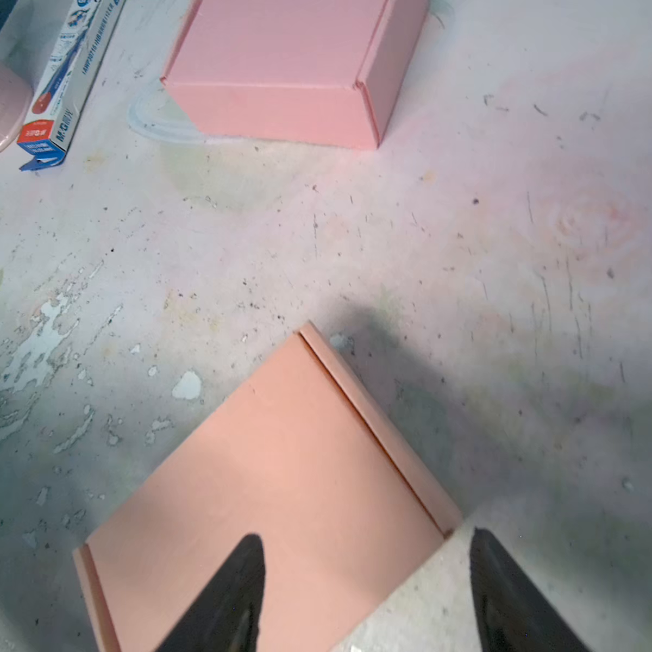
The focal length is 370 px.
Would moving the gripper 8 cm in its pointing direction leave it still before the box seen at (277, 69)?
Yes.
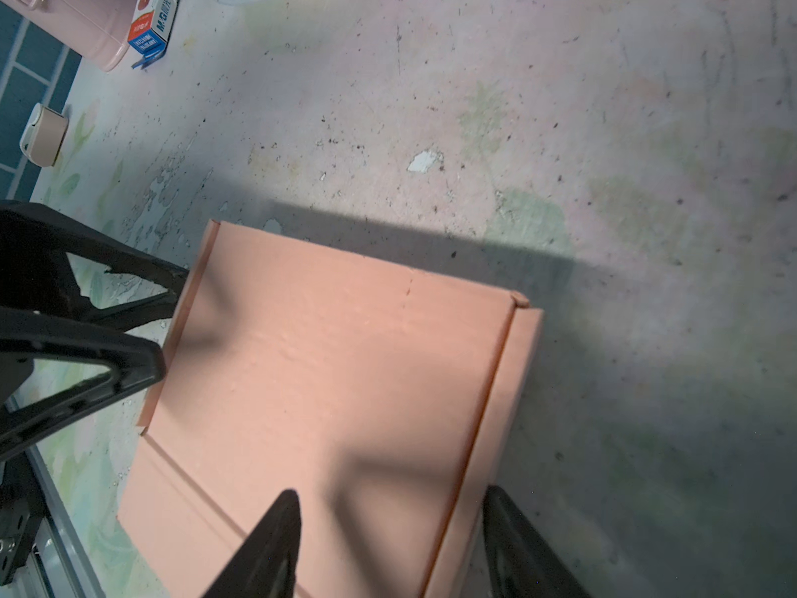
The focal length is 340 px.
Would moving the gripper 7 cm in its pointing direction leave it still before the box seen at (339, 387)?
No.
